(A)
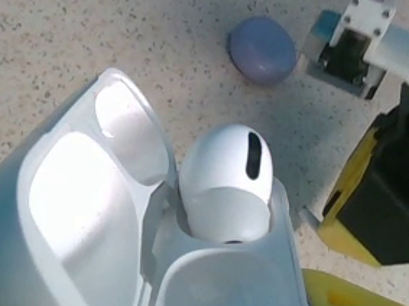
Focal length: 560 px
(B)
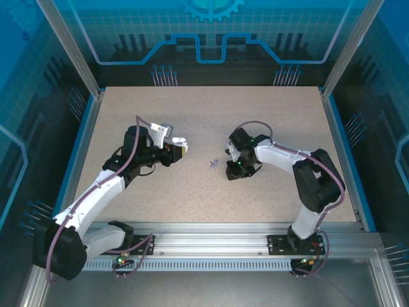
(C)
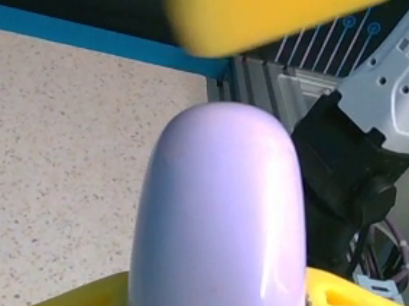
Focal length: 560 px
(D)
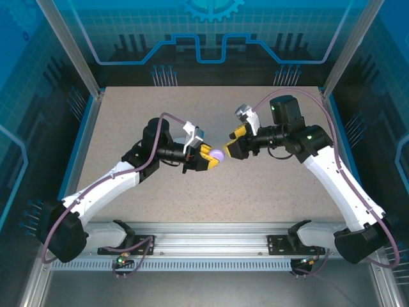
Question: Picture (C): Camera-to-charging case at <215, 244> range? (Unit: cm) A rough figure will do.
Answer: 6 centimeters

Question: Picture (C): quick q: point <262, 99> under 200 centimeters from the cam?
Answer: Yes

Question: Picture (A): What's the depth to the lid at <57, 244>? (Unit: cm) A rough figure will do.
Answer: 6 centimeters

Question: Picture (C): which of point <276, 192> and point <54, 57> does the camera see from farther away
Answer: Point <54, 57>

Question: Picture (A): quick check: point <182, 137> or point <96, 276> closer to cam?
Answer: Point <96, 276>

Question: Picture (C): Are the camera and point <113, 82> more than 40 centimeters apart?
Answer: Yes

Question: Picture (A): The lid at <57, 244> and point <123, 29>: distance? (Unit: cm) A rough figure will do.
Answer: 31 centimeters

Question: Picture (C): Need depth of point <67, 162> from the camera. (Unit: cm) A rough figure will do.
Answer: 52 centimeters

